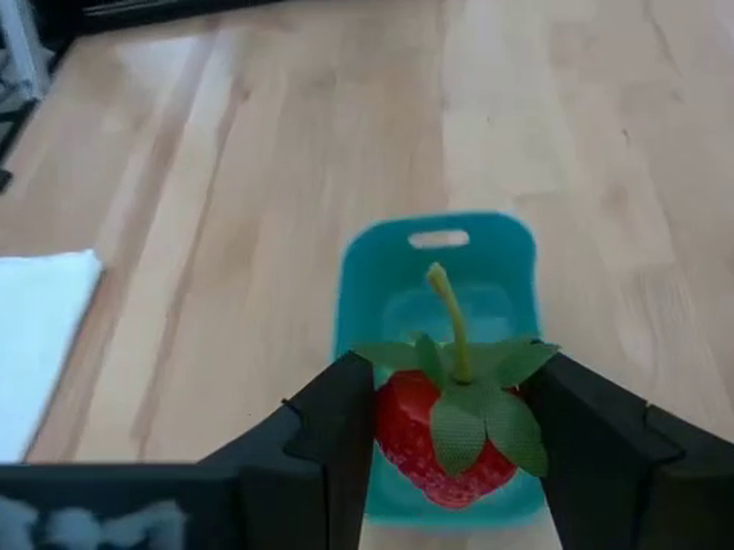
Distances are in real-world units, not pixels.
1. dist the spot at pixel x=246, y=26 to the spot at pixel x=679, y=35? No need to be exact.
419 millimeters
2. dist the spot at pixel x=89, y=368 to the red strawberry at x=447, y=436? No need to be exact.
328 millimeters
3. dist the tupperware at x=369, y=291 to the spot at pixel x=156, y=219? No need to be exact.
213 millimeters
4. dist the spot at pixel x=260, y=72 to the spot at pixel x=26, y=63? No need to be exact.
262 millimeters
5. Depth difference? the tupperware at x=369, y=291 vs. the red strawberry at x=447, y=436. No need to be exact.
203 millimeters
6. Pick the farther one: the spot at pixel x=156, y=219 or the spot at pixel x=26, y=63.
the spot at pixel x=26, y=63
7. Which object lies further away from the lens, the spot at pixel x=89, y=368 or the spot at pixel x=246, y=26?
the spot at pixel x=246, y=26
